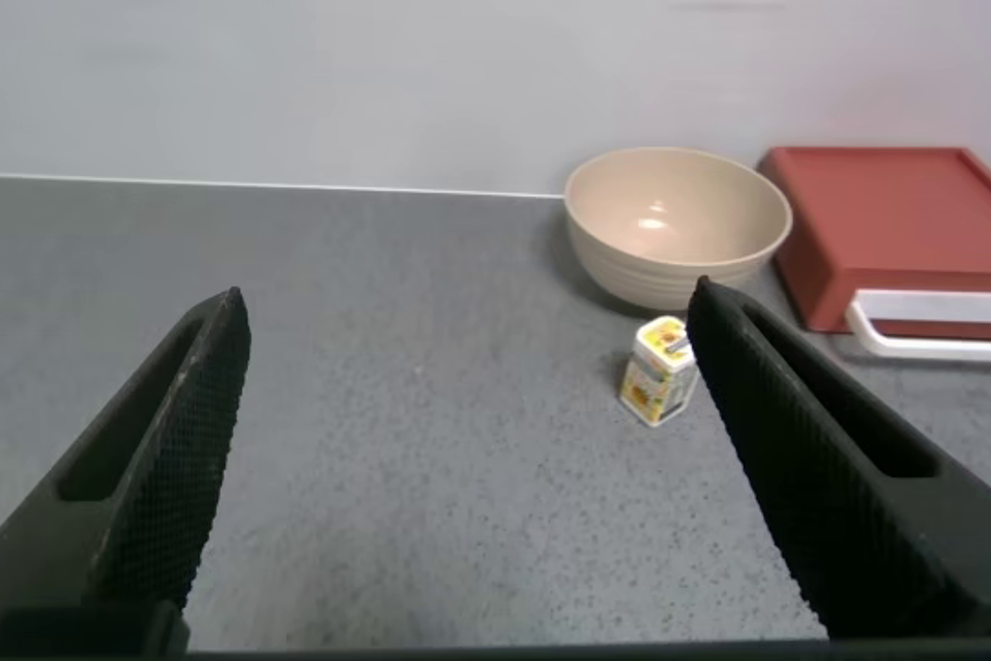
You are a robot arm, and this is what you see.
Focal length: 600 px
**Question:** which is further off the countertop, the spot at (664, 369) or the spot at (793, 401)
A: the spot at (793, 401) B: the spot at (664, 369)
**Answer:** A

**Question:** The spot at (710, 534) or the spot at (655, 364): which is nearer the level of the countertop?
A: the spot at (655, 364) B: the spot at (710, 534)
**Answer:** B

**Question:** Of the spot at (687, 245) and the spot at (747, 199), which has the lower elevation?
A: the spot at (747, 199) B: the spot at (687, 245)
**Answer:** B

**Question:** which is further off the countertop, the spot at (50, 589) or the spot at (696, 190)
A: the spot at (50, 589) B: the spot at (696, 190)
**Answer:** A

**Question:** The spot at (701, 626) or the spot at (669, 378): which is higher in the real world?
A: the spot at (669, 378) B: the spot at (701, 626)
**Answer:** A

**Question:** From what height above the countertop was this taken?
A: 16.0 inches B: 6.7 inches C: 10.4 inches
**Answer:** A

